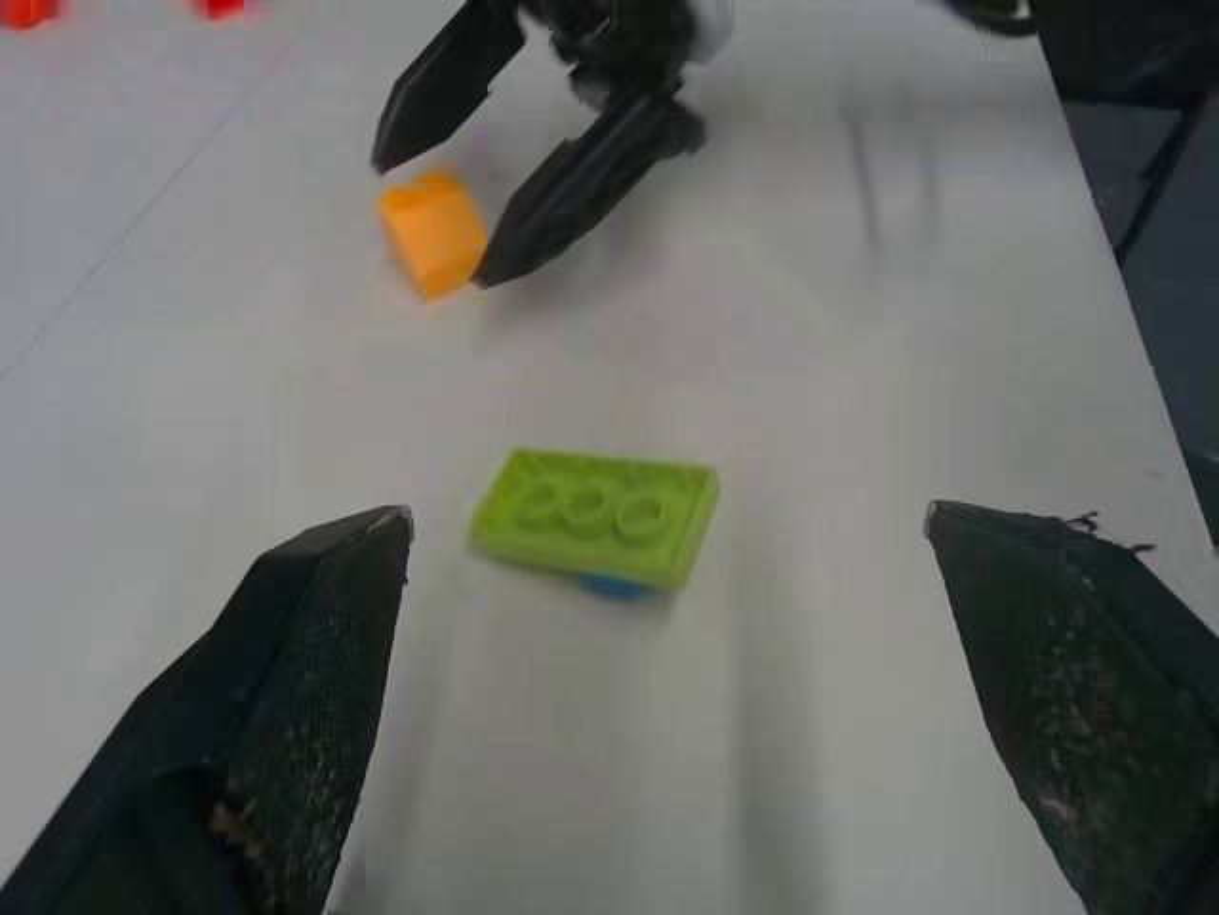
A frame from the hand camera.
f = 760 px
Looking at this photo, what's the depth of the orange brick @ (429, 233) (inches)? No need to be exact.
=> About 10in.
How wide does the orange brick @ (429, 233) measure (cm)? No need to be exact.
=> Looks like 3cm.
